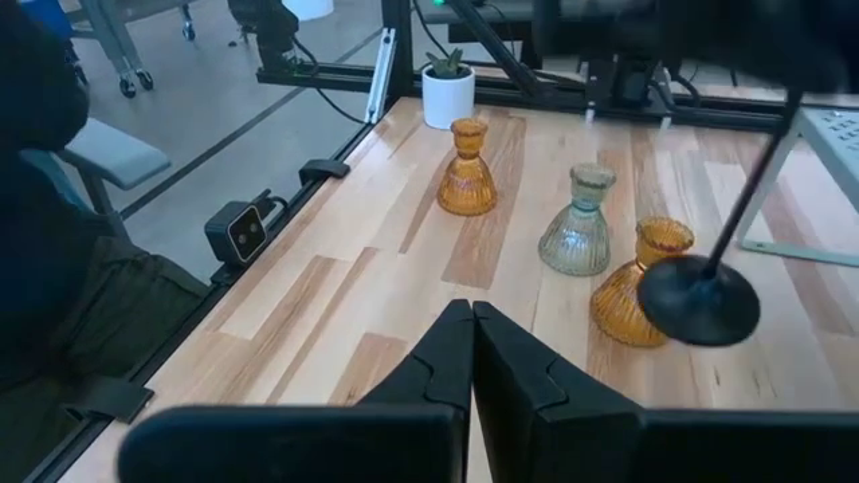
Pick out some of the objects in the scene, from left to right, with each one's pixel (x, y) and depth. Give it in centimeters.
gray chair: [101, 153]; 55.4 cm
black camera: [238, 232]; 39.3 cm
potted succulent plant: [447, 85]; 58.8 cm
amber glass vase: [467, 188]; 46.9 cm
clear glass vase: [576, 242]; 39.4 cm
amber glass vase: [615, 309]; 34.3 cm

